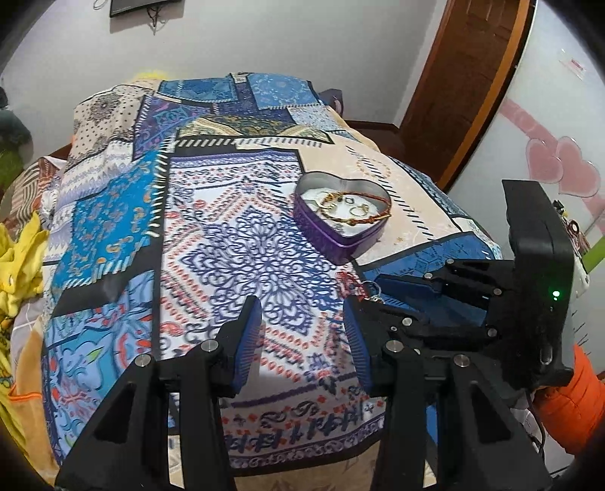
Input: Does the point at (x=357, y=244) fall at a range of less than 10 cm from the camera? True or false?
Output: false
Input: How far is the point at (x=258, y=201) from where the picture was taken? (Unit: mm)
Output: about 244 mm
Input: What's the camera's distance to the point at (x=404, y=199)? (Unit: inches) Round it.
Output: about 11 in
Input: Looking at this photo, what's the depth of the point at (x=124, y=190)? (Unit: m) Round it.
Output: about 0.20 m
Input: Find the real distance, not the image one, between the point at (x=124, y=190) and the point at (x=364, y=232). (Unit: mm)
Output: about 254 mm
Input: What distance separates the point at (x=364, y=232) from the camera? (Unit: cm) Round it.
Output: about 19 cm
